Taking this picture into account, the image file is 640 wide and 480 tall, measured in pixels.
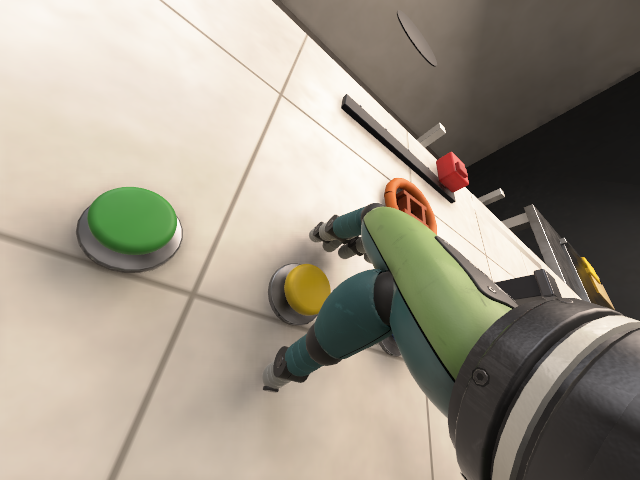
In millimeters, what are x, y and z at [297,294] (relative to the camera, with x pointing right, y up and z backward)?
(-16, -40, -177)

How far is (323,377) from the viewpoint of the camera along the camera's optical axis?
19.1 cm

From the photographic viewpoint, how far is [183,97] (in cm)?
20.7

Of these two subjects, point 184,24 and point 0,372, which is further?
point 184,24

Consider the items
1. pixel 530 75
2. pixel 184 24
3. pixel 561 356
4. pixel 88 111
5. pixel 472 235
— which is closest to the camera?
pixel 561 356

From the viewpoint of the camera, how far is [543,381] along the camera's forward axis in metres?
0.048

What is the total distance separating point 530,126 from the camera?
2849 mm

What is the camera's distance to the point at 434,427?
243 millimetres

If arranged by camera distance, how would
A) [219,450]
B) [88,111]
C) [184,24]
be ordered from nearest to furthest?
1. [219,450]
2. [88,111]
3. [184,24]

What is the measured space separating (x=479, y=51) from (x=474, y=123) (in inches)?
30.69

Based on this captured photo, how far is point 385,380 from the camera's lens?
228 mm

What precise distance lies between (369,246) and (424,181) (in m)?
0.396

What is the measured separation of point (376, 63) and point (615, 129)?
2258mm

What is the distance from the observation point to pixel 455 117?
9.471ft

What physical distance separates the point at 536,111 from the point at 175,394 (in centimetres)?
389.4

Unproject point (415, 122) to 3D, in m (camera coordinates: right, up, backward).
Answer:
(1.185, 1.458, -3.006)

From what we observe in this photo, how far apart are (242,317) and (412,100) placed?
3.305m

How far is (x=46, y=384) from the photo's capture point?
110mm

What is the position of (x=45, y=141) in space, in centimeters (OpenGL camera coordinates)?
(-16.0, 5.7, -14.1)

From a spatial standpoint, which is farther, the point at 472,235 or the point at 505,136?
the point at 505,136

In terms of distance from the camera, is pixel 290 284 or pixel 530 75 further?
pixel 530 75

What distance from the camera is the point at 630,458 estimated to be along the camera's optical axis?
0.112 feet

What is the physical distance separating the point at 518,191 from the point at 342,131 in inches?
123.50
